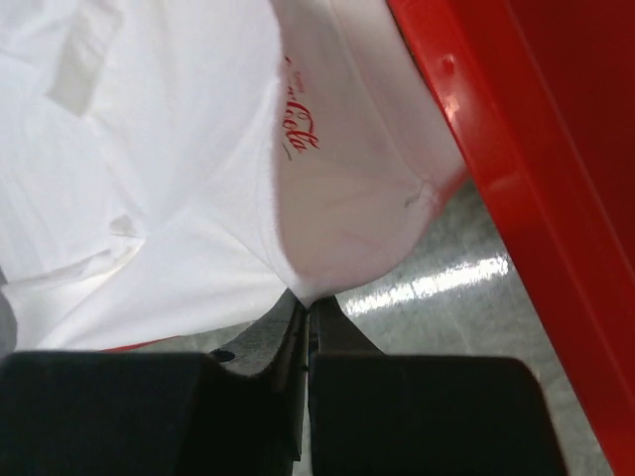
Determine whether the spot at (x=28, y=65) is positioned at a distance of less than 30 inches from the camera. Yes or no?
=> Yes
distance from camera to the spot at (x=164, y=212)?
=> Approximately 11.3 inches
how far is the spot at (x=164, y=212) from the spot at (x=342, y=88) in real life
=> Approximately 6.7 inches
